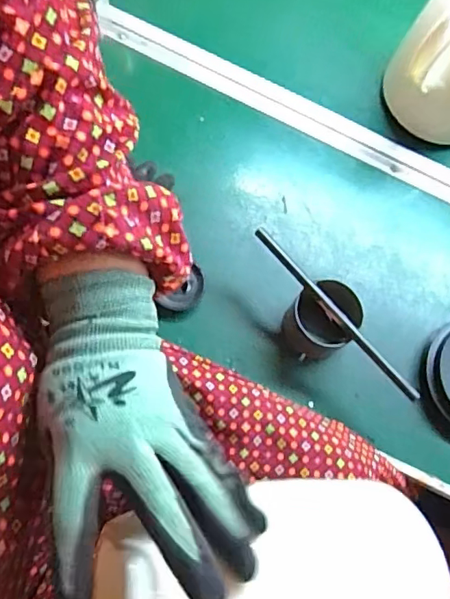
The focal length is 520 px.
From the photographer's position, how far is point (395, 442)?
0.56 metres

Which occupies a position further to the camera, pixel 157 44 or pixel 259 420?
pixel 157 44

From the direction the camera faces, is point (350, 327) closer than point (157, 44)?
Yes

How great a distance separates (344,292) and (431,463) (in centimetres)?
21.3

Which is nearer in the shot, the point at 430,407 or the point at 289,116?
the point at 430,407

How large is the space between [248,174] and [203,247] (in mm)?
113

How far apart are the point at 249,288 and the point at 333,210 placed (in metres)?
0.15

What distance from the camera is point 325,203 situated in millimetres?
652

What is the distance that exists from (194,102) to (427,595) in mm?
588

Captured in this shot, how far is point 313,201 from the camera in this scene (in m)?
0.65

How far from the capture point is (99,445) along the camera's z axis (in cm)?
25.1

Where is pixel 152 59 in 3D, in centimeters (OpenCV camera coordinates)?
(-9.2, -30.1, 69.1)

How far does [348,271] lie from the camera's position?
62.4 centimetres

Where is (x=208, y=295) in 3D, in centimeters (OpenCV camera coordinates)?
(-1.9, -0.2, 59.8)

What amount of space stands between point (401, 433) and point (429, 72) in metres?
0.39

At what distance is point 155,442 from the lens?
0.861 feet

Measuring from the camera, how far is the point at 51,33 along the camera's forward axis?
30.2cm

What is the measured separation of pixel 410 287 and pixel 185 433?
431 millimetres

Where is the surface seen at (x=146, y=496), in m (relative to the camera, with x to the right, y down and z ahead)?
(-0.038, 0.095, 0.239)

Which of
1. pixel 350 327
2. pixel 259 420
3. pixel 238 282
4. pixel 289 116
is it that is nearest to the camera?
pixel 259 420

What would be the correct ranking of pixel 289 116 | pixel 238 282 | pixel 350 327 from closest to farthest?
pixel 350 327 → pixel 238 282 → pixel 289 116

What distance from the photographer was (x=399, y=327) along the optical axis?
24.00 inches

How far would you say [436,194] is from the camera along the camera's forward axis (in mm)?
680
